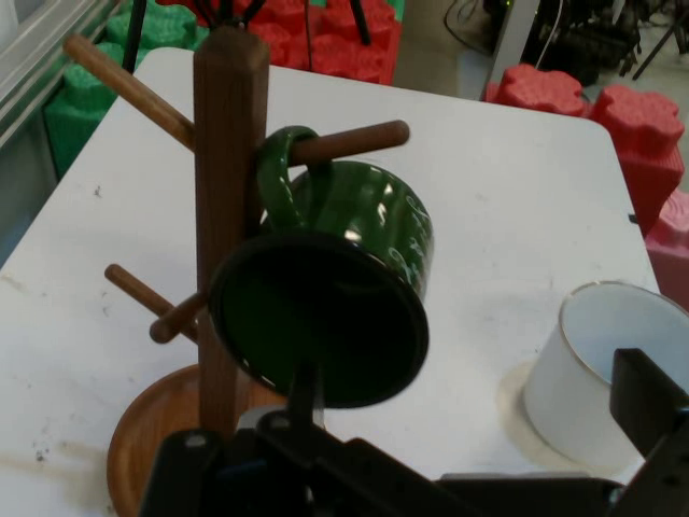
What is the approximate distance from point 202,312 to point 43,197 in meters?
0.727

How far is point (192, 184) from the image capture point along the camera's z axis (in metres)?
0.669

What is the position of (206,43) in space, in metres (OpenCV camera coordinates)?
(-0.048, -0.075, 0.227)

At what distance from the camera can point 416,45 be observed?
7.260 ft

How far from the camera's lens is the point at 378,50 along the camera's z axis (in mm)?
1046

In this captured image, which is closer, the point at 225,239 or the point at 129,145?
the point at 225,239

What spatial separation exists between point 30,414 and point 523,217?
0.496m

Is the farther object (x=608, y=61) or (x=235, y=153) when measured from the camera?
(x=608, y=61)

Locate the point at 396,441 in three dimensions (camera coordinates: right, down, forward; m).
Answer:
(0.039, 0.136, 0.484)

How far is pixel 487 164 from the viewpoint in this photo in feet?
2.478

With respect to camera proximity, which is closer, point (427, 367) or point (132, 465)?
point (132, 465)

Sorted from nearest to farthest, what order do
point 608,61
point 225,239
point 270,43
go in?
point 225,239
point 270,43
point 608,61

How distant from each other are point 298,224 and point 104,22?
86.9 cm

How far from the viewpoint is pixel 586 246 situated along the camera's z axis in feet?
2.202

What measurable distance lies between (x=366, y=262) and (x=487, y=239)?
0.450 metres

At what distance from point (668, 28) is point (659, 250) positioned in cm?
184.8

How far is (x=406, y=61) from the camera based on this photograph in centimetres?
212.7

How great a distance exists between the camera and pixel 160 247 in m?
0.600

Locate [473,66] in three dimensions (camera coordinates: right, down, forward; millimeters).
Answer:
(420, -629, 2143)

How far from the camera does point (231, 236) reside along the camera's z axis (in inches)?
10.88

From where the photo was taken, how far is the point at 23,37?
2.689 ft

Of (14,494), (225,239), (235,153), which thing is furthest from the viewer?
(14,494)

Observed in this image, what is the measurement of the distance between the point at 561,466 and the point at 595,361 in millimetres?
86
